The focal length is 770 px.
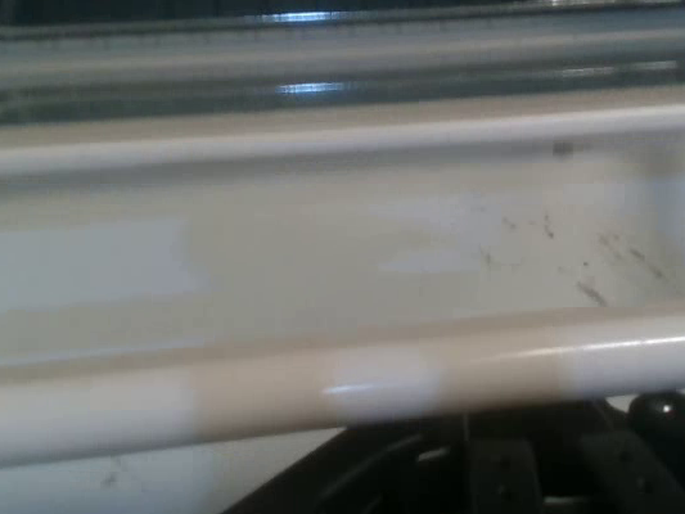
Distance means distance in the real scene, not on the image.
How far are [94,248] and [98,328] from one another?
4.2 cm

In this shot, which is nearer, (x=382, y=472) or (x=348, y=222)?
(x=382, y=472)

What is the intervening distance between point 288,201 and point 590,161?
0.524 feet

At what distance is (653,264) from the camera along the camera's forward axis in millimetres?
367

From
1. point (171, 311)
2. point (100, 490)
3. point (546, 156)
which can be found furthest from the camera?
point (546, 156)

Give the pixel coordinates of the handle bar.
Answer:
(330, 386)

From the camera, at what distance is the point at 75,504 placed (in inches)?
11.39

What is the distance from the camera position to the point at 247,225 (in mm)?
369

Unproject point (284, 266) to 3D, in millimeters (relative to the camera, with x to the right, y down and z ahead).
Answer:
(-27, 4, 357)

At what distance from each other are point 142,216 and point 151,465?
0.402 feet

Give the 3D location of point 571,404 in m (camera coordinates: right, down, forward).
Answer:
(0.039, 0.025, 0.134)

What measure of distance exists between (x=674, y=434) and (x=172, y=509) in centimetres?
20.8

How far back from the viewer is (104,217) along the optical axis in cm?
36.7

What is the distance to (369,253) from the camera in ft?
1.191

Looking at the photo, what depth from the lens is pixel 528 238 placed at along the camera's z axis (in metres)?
0.373

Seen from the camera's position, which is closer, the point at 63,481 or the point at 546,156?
the point at 63,481

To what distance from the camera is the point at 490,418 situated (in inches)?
5.16

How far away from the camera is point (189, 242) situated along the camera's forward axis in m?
0.362
